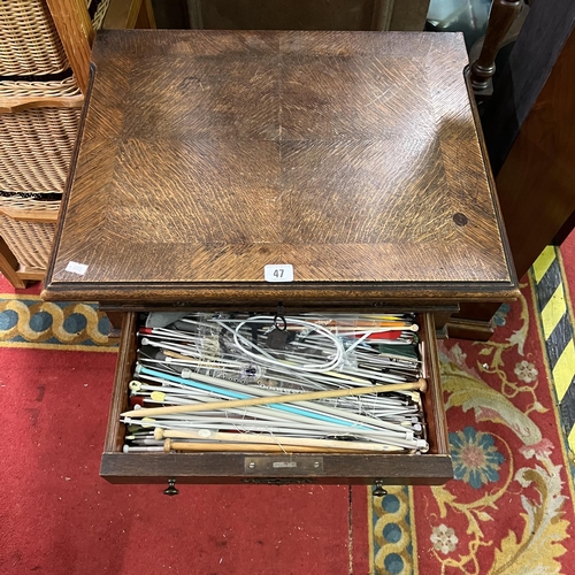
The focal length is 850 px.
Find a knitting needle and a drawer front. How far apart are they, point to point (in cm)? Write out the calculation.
Knitting needle: at (275, 400), depth ≈ 96.3 cm
Drawer front: at (280, 465), depth ≈ 91.0 cm
Difference across the image ≈ 6.2 cm
Depth difference = 96.3 - 91.0 = 5.3 cm
Total distance = √(difference across the image² + depth difference²) = √(6.2² + 5.3²) = 8.2 cm
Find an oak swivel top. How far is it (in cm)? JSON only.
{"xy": [278, 171], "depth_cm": 95.1}
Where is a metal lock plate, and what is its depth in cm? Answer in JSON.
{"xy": [284, 465], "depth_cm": 90.8}
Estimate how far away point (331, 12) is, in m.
1.257
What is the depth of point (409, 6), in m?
1.237
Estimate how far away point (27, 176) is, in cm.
113.0
